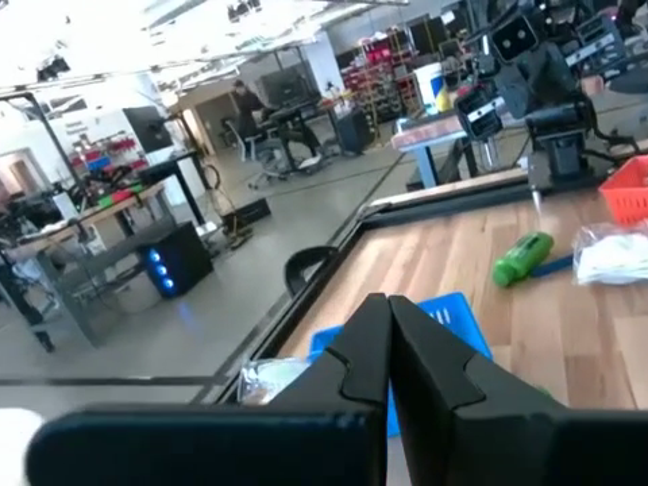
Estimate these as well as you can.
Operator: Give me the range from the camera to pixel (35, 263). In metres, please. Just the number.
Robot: 3.28
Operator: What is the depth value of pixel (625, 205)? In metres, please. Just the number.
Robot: 0.50
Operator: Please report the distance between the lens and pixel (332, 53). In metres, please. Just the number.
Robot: 5.09
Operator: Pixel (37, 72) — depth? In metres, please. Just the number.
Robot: 4.48
